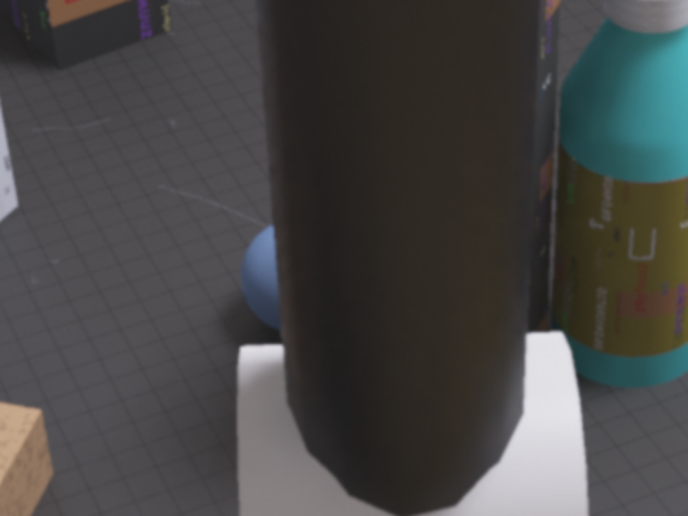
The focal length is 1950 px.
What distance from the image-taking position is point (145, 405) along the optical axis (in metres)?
0.71

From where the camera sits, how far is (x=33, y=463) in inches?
26.24

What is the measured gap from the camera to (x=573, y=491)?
1.399 feet

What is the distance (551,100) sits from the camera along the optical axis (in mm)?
658

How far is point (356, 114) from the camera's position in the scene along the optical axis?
353 mm

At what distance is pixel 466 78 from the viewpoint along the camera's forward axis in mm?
349

